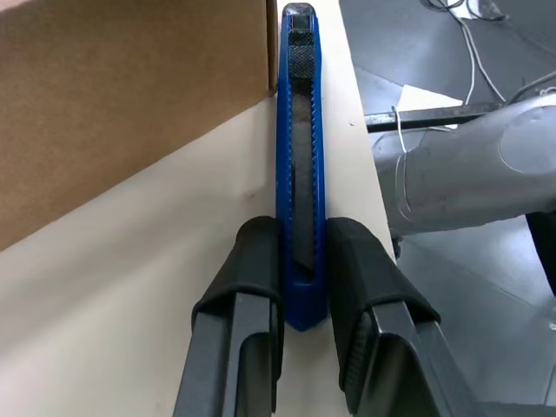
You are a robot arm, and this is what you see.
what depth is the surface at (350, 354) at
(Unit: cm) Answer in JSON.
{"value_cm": 6.9}

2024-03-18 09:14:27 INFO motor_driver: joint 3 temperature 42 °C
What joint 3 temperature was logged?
42 °C

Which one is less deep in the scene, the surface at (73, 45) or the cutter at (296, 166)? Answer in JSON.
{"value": "surface at (73, 45)"}

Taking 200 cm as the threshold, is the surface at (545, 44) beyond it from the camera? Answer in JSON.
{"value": false}

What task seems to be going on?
Picking up or placing a box cutter

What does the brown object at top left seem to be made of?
Brown cardboard

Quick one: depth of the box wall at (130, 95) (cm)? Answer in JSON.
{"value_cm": 8.7}

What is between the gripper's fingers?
A blue utility knife is between the gripper's fingers.

